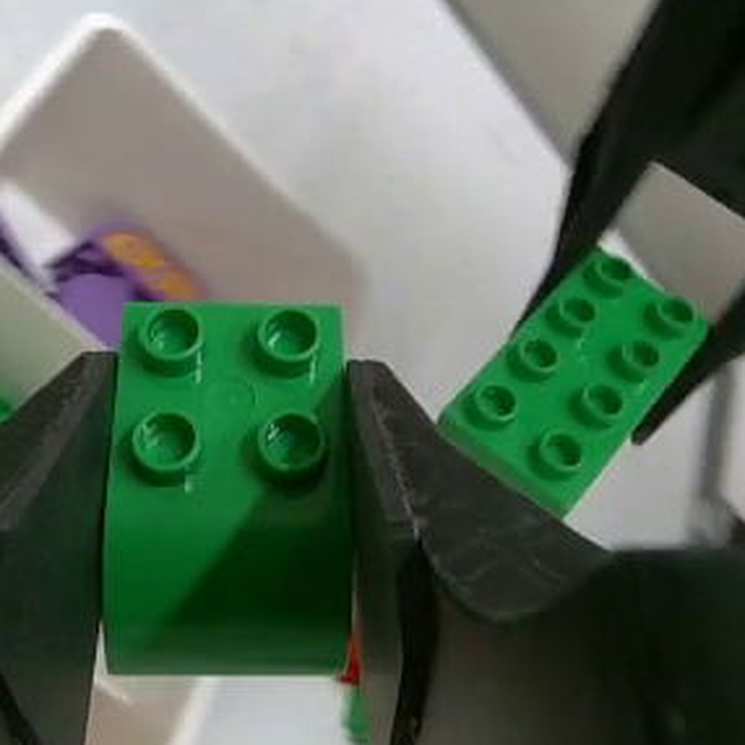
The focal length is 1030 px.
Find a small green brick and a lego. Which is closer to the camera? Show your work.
Small green brick: pixel (553, 407), depth ~ 21.5 cm
Lego: pixel (227, 532), depth ~ 12.9 cm
Compare the depths: 12.9 < 21.5
Closer: lego
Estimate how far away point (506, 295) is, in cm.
62.9
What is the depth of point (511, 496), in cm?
9.3
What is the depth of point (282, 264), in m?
0.395
